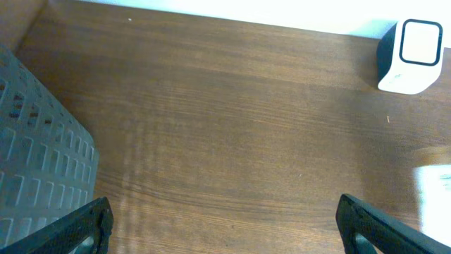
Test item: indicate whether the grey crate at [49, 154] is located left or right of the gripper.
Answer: left
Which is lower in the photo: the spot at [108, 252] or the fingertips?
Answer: the spot at [108, 252]
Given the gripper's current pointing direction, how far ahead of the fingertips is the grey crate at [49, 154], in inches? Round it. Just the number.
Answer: 6
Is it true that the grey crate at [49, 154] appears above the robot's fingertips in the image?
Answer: yes
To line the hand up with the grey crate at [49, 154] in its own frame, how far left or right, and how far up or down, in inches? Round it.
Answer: left: 8, then down: 3
